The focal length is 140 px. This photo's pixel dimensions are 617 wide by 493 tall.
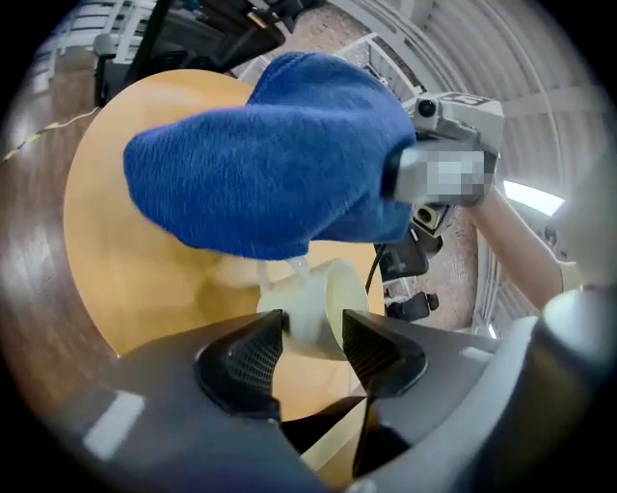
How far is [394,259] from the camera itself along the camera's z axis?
1002mm

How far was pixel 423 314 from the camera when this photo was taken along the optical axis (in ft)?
6.661

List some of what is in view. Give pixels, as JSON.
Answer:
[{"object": "pale cream mug", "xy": [313, 302]}, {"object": "blue cloth", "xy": [270, 163]}, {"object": "round wooden table", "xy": [145, 280]}]

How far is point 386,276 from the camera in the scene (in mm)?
1040

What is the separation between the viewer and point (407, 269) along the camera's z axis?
3.051ft

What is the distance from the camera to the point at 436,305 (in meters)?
1.977
